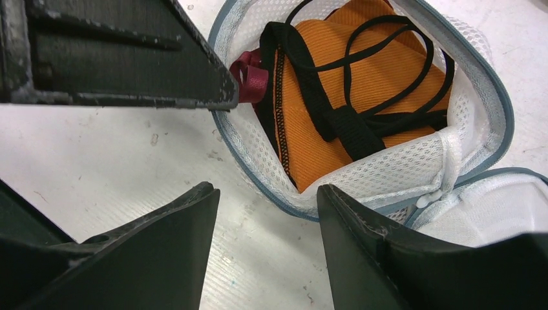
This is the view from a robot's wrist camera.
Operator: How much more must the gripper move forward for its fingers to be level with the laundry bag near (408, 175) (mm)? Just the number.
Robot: 11
